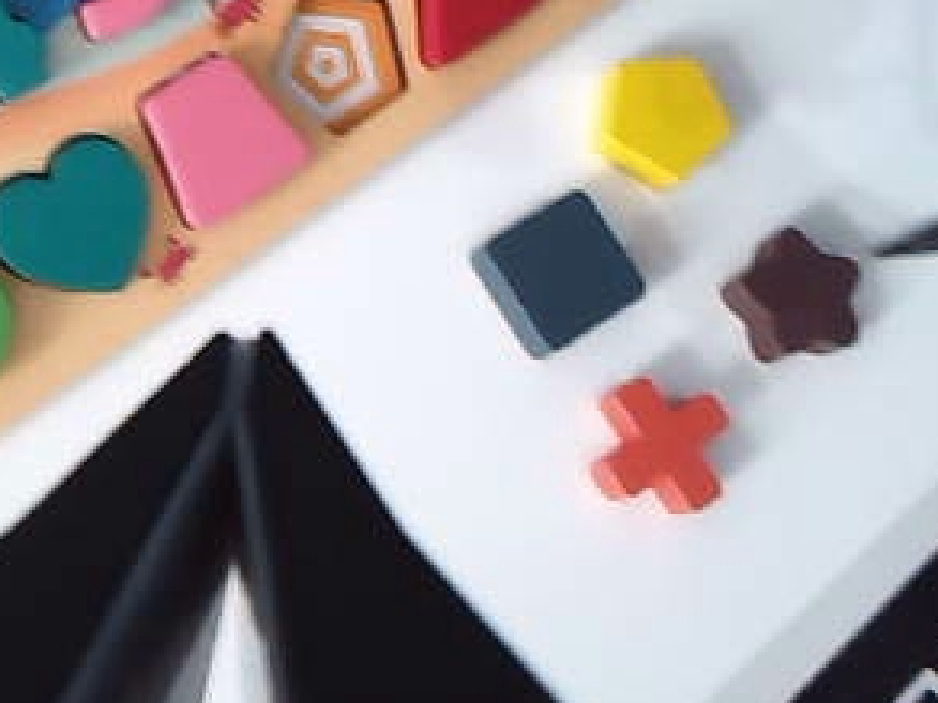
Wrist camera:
Give me the width of the cube, please. (Unit: mm) Return JSON.
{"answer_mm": 35}

